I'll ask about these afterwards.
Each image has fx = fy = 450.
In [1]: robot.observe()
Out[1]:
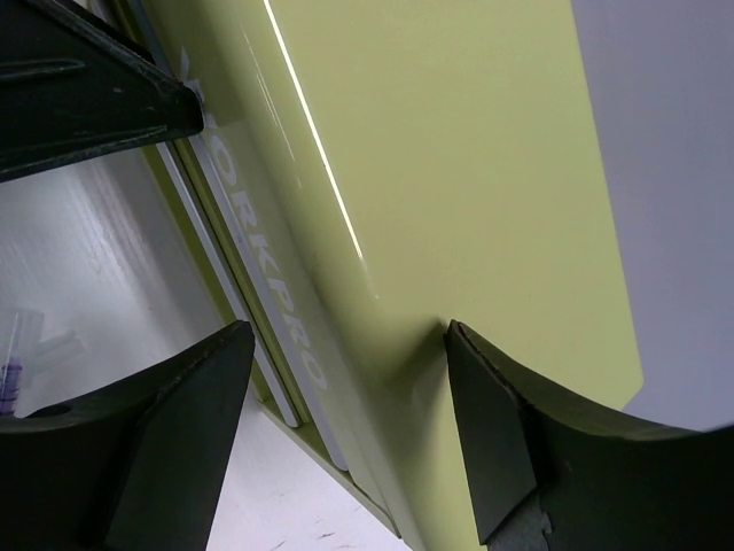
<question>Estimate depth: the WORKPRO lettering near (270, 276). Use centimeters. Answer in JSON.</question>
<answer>{"value_cm": 16.7}</answer>
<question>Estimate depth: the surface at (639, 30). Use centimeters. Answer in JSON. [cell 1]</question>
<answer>{"value_cm": 32.6}</answer>
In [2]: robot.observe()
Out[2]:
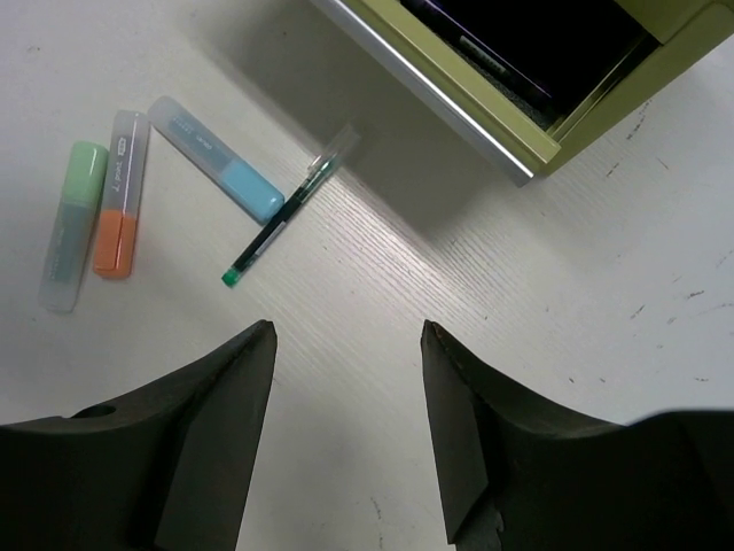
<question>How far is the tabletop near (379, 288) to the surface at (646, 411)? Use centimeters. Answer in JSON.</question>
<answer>{"value_cm": 20.6}</answer>
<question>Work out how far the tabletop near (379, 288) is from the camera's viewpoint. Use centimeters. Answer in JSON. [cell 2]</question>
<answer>{"value_cm": 31.7}</answer>
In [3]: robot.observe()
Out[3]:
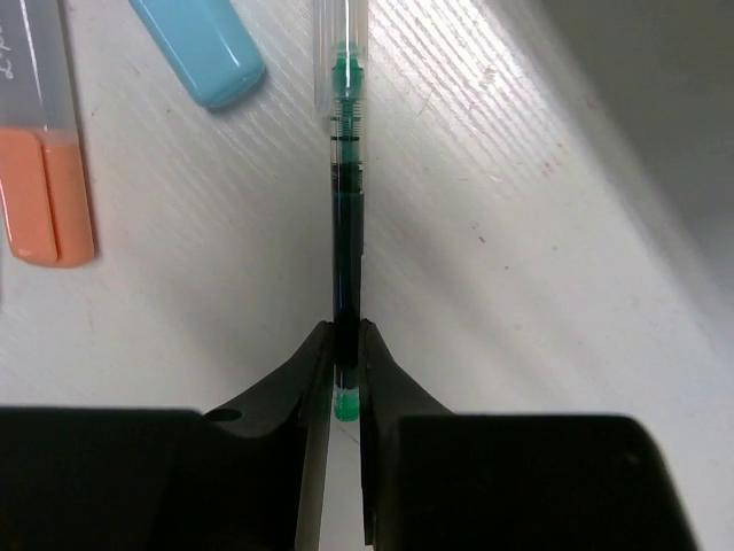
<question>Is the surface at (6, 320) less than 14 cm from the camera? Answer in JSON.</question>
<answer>{"value": false}</answer>
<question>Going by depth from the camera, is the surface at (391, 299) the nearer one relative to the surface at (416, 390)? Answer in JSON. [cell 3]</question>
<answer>{"value": false}</answer>
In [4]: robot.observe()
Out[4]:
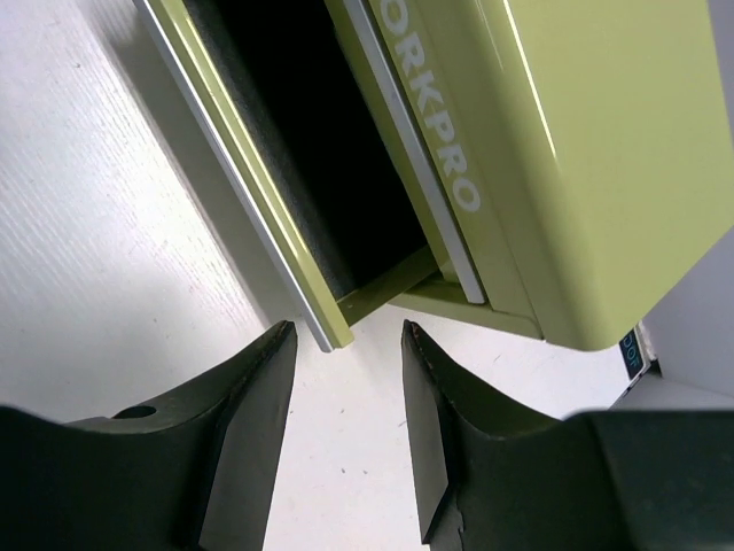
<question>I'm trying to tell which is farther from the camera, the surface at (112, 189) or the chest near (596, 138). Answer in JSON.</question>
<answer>{"value": "surface at (112, 189)"}</answer>
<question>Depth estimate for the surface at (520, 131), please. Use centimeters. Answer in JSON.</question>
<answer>{"value_cm": 17.4}</answer>
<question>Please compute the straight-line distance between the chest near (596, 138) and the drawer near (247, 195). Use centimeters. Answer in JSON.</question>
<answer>{"value_cm": 17.5}</answer>
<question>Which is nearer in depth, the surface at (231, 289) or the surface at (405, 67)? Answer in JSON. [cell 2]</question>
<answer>{"value": "surface at (405, 67)"}</answer>
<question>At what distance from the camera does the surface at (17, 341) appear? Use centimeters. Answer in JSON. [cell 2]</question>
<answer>{"value_cm": 31.3}</answer>
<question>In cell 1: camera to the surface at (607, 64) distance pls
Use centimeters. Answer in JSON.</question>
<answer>{"value_cm": 35.2}</answer>
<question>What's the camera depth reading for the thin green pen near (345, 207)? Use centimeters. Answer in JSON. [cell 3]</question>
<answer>{"value_cm": 13.6}</answer>
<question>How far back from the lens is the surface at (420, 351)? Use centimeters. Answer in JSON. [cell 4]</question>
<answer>{"value_cm": 11.4}</answer>
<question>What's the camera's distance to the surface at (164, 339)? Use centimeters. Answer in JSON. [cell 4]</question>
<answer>{"value_cm": 30.2}</answer>
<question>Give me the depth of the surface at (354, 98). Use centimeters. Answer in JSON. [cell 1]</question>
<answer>{"value_cm": 12.7}</answer>
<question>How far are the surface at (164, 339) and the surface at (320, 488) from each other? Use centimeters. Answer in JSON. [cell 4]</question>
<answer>{"value_cm": 17.6}</answer>
